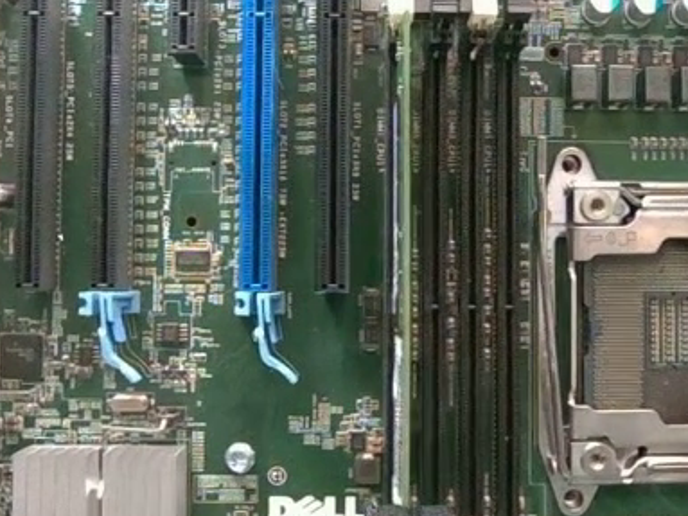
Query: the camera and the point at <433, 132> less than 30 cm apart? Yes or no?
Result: yes
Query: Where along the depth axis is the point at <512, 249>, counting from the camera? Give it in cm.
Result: About 19.6 cm.
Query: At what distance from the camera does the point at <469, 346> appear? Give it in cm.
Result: About 19.6 cm from the camera.
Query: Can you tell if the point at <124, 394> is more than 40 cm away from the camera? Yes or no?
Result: no
